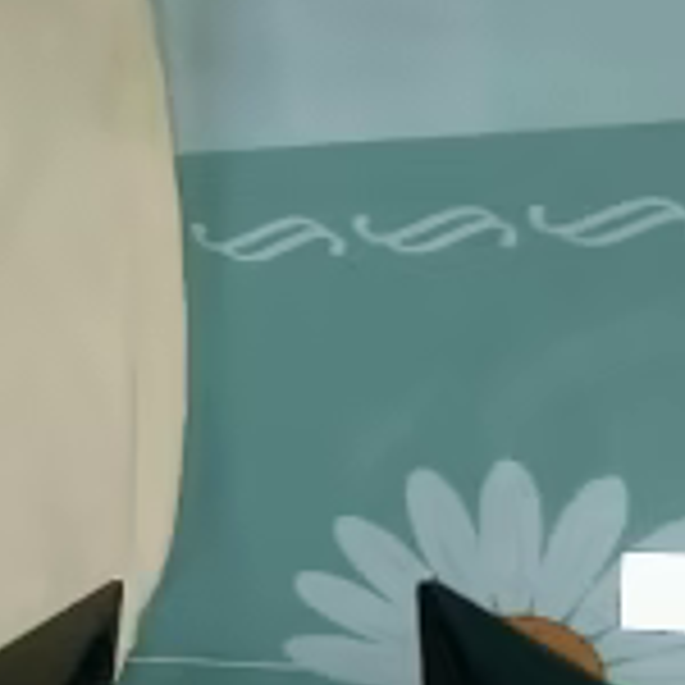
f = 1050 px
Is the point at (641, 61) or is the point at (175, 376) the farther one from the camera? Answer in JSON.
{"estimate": "point at (175, 376)"}

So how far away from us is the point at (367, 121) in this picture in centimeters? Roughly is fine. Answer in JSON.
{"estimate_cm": 21}

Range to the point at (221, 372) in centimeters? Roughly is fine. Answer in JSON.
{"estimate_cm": 24}

